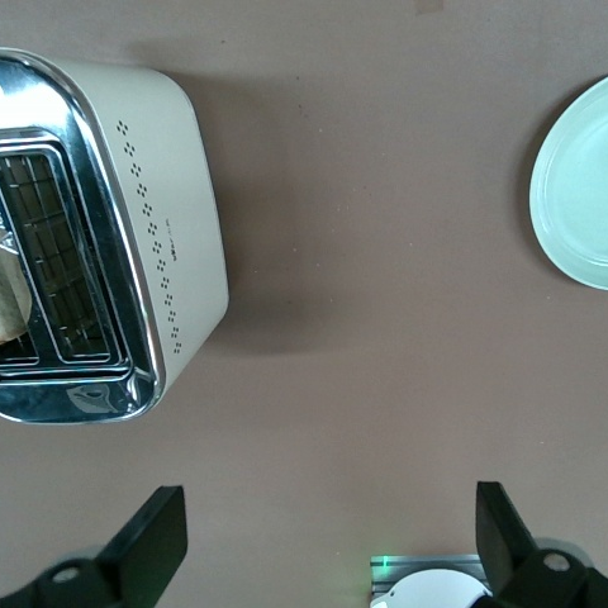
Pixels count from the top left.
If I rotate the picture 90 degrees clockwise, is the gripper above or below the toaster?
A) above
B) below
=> B) below
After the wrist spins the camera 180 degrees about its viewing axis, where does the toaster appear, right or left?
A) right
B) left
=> A) right
